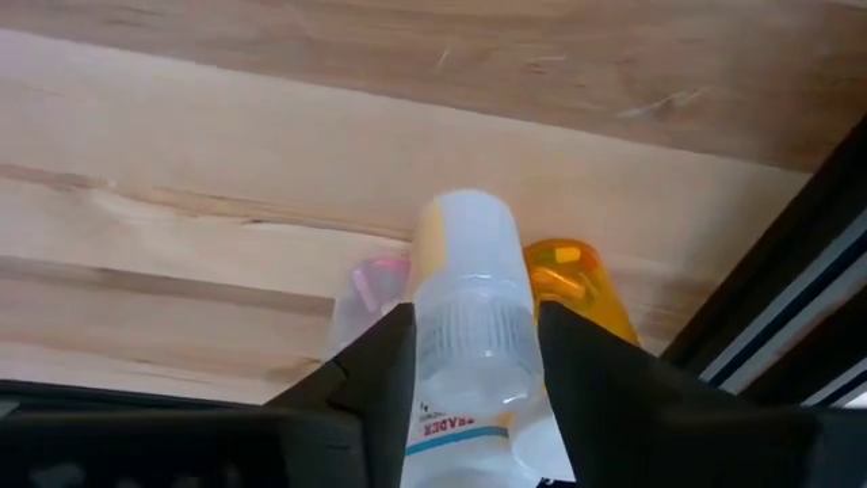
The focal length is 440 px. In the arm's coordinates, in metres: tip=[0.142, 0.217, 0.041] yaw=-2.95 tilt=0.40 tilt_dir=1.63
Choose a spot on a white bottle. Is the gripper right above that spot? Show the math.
White bottle: pixel (466, 319)
Spot straight below the gripper: (485, 317)
Offset right in the image: about -0.005 m
Offset up in the image: about 0.004 m
Image right, in the arm's axes = (cos(yaw), sin(yaw)) = (cos(-2.95), sin(-2.95)) = (-0.982, -0.190)
Image up, in the arm's axes = (-sin(yaw), cos(yaw)) = (0.190, -0.982)
Move = offset right * image right + offset up * image up = -0.005 * (-0.982, -0.190) + 0.004 * (0.190, -0.982) = (0.006, -0.003) m
New position = tip + move = (0.142, 0.217) + (0.006, -0.003) = (0.148, 0.214) m
Distance to move = sqrt(0.006^2 + (-0.003)^2) = 0.007 m
Lined up (within 0.02 m)? 0.007 < 0.02, so yes
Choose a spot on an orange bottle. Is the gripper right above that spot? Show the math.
Orange bottle: pixel (576, 277)
Spot straight below the gripper: (485, 317)
Offset right in the image: about 0.032 m
Offset up in the image: about -0.019 m (measured in the arm's xy plane; from this camera angle, the point appears above the landing spot)
Image right, in the arm's axes = (cos(yaw), sin(yaw)) = (cos(-2.95), sin(-2.95)) = (-0.982, -0.190)
Image up, in the arm's axes = (-sin(yaw), cos(yaw)) = (0.190, -0.982)
Move = offset right * image right + offset up * image up = 0.032 * (-0.982, -0.190) + (-0.019) * (0.190, -0.982) = (-0.035, 0.013) m
New position = tip + move = (0.142, 0.217) + (-0.035, 0.013) = (0.107, 0.230) m
Distance to move = sqrt((-0.035)^2 + 0.013^2) = 0.037 m
Lined up (within 0.02 m)? 0.037 >= 0.02, so no
